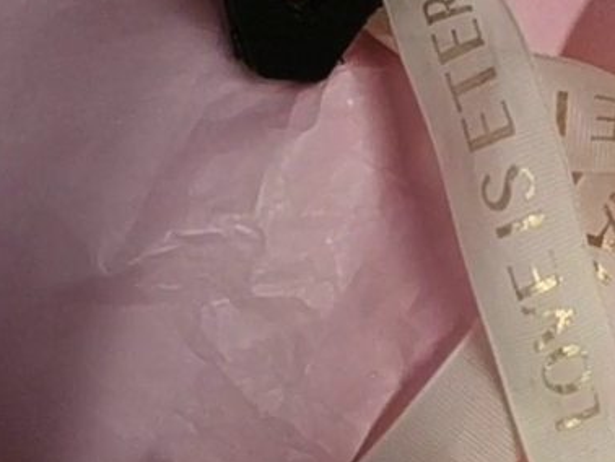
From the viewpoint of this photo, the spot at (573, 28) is 105 millimeters away.
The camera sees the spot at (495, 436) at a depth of 95 millimeters.
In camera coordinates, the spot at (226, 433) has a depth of 102 millimeters.
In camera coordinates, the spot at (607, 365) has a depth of 88 millimeters.
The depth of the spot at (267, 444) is 102 millimeters.
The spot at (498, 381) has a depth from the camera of 95 millimeters.
